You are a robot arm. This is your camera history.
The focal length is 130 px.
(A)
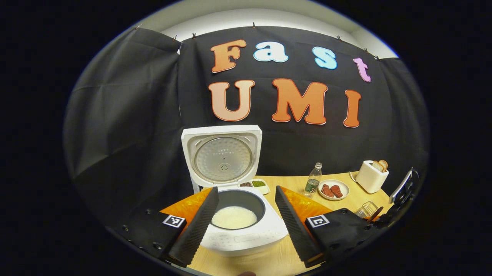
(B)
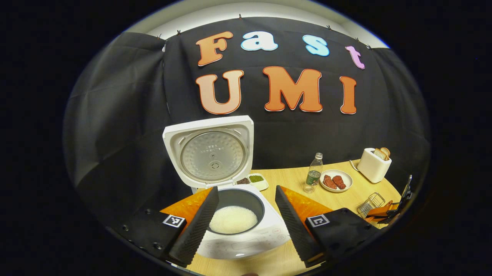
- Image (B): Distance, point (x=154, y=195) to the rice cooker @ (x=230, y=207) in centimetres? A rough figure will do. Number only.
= 64
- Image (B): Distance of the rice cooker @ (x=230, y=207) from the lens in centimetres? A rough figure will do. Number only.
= 42
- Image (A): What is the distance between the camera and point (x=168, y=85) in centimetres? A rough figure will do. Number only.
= 75
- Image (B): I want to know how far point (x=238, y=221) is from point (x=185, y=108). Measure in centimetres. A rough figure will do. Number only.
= 93
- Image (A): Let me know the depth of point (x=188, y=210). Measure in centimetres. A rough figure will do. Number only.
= 8
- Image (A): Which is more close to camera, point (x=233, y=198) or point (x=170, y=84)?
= point (x=233, y=198)
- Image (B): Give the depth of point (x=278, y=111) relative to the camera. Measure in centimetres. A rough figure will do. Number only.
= 71
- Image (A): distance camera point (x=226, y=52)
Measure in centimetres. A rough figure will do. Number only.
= 72
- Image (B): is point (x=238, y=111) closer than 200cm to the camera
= Yep
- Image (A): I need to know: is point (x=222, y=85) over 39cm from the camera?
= Yep
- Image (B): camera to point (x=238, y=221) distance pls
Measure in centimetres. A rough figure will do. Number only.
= 35
